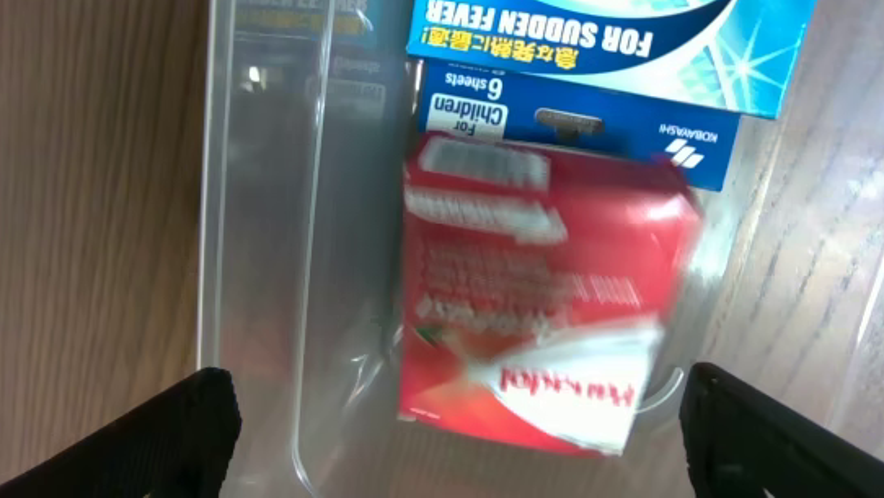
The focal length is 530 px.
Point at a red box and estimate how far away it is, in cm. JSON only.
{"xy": [552, 231], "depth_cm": 13.1}
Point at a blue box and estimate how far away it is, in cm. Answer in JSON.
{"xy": [661, 13], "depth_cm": 13.5}
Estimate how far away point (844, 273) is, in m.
0.163
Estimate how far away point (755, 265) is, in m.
0.169
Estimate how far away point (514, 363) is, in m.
0.144
